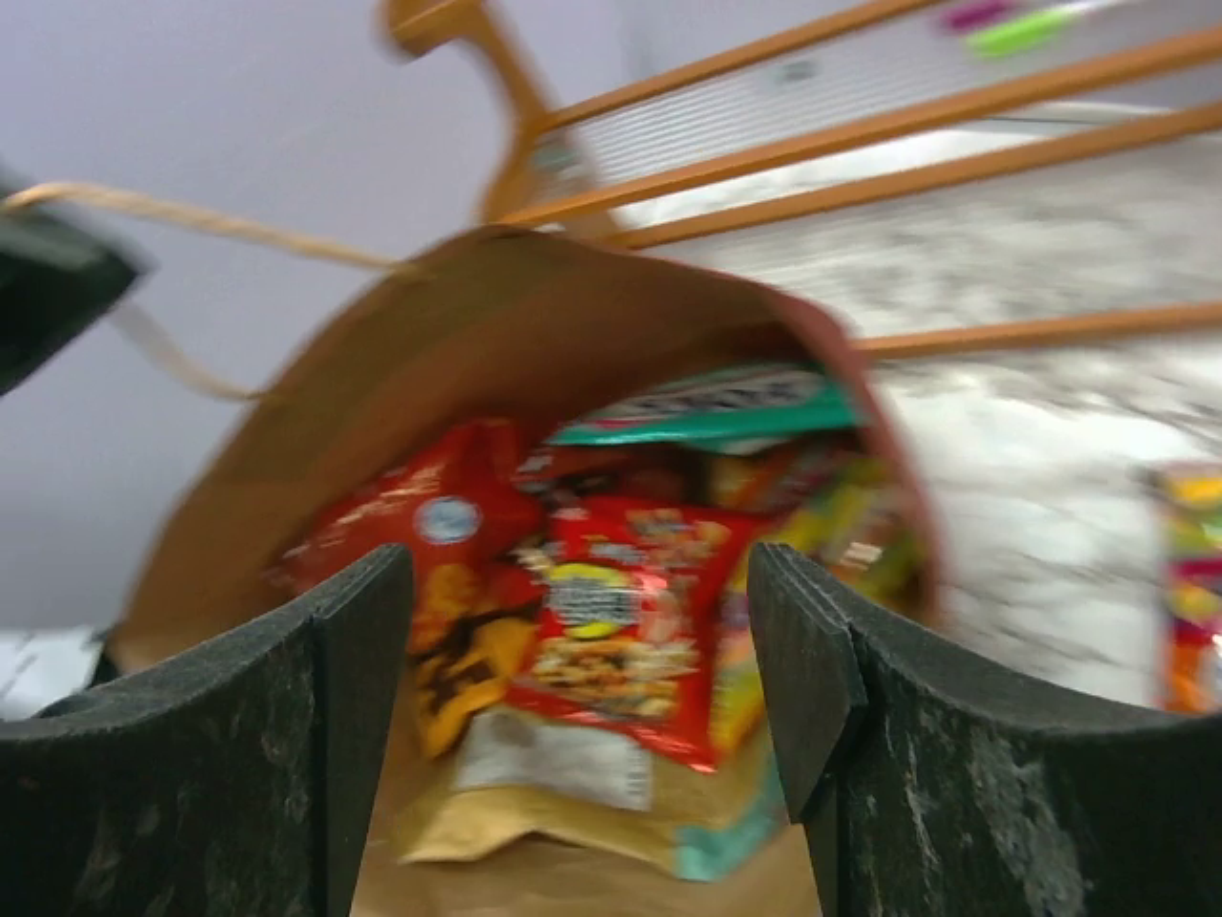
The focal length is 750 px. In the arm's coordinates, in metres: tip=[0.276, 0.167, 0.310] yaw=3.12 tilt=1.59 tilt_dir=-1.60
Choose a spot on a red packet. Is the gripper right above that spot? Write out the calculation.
Red packet: at (615, 621)
Where the gripper would land: (898, 864)
Gap right in the image ≈ -0.083 m
Gap up in the image ≈ 0.092 m
Image right, in the arm's axes = (cos(yaw), sin(yaw)) = (cos(3.12), sin(3.12)) = (-1.000, 0.022)
Image up, in the arm's axes = (-sin(yaw), cos(yaw)) = (-0.022, -1.000)
Move = gap right · image right + gap up · image up = -0.083 · (-1.000, 0.022) + 0.092 · (-0.022, -1.000) = (0.081, -0.094) m
Target = tip + move = (0.276, 0.167) + (0.081, -0.094) = (0.357, 0.073) m
Distance to move = √(0.081² + (-0.094)²) = 0.124 m
Lined up (within 0.02 m)? 0.124 ≥ 0.02, so no
